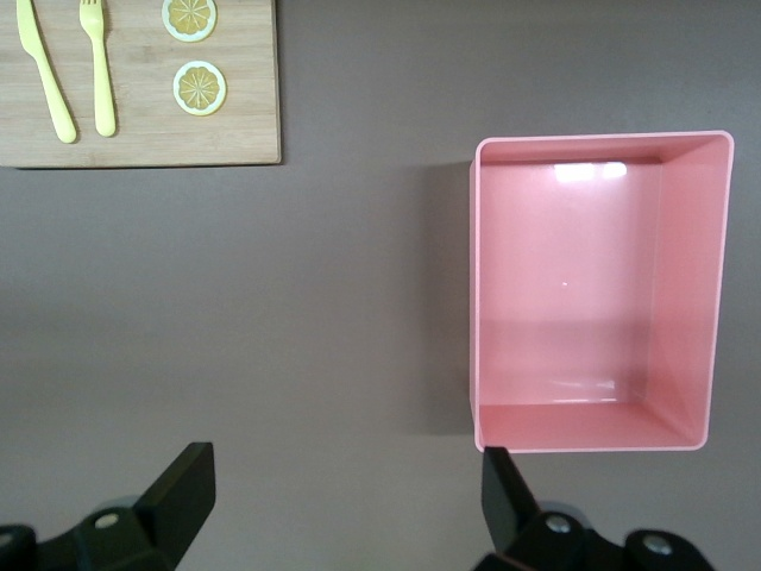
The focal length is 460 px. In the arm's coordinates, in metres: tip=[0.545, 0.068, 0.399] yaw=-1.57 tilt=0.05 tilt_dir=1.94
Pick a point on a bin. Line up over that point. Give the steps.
Bin: at (476, 299)
Spot straight below the gripper: (386, 293)
Offset right in the image ≈ 0.092 m
Offset up in the image ≈ 0.007 m
Image right, in the arm's axes = (cos(yaw), sin(yaw)) = (cos(-1.57), sin(-1.57)) = (0.001, -1.000)
Image up, in the arm's axes = (-sin(yaw), cos(yaw)) = (1.000, 0.001)
Move = offset right * image right + offset up * image up = 0.092 * (0.001, -1.000) + 0.007 * (1.000, 0.001) = (0.007, -0.092) m
Target = tip + move = (0.545, 0.068) + (0.007, -0.092) = (0.552, -0.024) m
Length of the move = sqrt(0.007^2 + (-0.092)^2) = 0.092 m
Already lined up (within 0.02 m)? 0.092 >= 0.02, so no
